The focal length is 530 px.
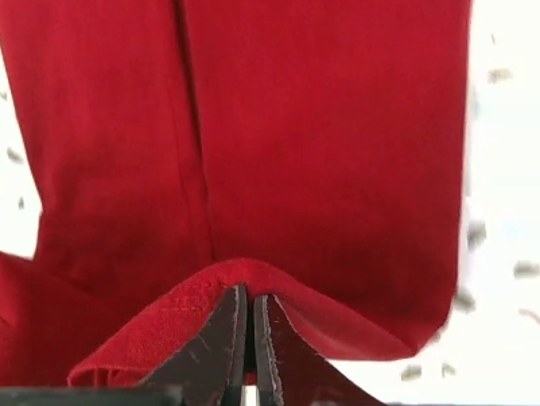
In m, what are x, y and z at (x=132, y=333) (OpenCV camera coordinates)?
(-0.041, 0.039, 0.154)

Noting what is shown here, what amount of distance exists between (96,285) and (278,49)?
0.18 metres

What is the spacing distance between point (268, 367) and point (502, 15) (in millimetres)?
166

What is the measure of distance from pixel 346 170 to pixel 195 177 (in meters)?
0.08

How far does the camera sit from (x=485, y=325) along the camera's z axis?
231 mm

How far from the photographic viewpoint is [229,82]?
242 mm

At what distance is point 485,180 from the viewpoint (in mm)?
214

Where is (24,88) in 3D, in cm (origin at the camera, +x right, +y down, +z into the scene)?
(-13.9, -6.5, 29.9)

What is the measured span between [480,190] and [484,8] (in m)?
0.07

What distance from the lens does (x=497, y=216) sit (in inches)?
8.51

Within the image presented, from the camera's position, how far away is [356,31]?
213mm

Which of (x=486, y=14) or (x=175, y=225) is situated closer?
(x=486, y=14)

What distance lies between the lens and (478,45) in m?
0.20

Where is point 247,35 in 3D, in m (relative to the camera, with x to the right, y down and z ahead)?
(-0.010, -0.072, 0.233)

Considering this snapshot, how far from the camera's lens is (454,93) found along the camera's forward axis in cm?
20.7

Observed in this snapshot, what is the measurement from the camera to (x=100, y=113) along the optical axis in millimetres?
279

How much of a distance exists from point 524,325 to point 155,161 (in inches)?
7.46

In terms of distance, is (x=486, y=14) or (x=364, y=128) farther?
(x=364, y=128)

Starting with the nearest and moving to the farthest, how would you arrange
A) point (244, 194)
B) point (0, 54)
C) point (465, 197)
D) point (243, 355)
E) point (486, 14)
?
point (243, 355), point (486, 14), point (465, 197), point (244, 194), point (0, 54)

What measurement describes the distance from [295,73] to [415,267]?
98mm

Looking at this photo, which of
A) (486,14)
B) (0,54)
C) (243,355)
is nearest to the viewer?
(243,355)

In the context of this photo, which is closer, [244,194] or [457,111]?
[457,111]

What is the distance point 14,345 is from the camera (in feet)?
0.68
